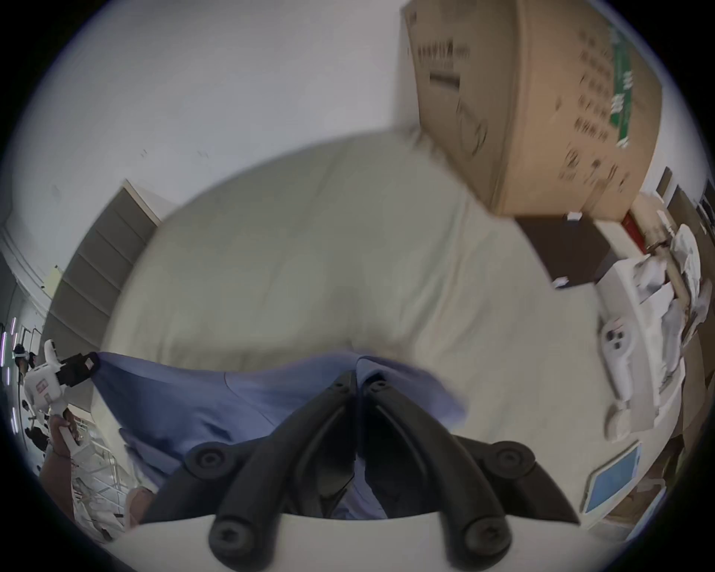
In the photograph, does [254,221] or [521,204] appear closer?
[521,204]

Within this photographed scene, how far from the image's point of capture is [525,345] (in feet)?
0.683

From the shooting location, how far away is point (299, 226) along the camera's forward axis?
0.415m

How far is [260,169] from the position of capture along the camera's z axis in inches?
28.01

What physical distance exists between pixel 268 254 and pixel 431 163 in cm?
44.9

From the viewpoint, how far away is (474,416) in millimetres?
185

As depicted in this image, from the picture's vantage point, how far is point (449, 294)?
270 mm

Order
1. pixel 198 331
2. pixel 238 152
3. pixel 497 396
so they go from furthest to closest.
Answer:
pixel 238 152 > pixel 198 331 > pixel 497 396

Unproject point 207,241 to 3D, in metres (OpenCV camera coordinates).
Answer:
(-0.428, -0.128, 0.498)

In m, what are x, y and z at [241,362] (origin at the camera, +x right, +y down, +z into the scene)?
(-0.177, 0.116, 0.278)

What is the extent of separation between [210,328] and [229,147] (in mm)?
814

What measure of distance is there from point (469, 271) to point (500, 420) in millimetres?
206

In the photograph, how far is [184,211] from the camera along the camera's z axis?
753 millimetres

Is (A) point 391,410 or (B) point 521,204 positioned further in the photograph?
(B) point 521,204

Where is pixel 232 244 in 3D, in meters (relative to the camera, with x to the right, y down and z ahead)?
(-0.299, -0.100, 0.447)

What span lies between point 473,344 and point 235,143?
1.043 metres

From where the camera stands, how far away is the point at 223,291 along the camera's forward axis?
368 millimetres

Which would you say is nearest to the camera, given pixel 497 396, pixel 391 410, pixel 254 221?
pixel 391 410

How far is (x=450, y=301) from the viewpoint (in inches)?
10.41

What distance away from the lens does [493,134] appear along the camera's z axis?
9.55 inches

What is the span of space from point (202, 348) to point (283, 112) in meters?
0.831

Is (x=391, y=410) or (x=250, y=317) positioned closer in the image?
(x=391, y=410)

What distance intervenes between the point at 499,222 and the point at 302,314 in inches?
14.81
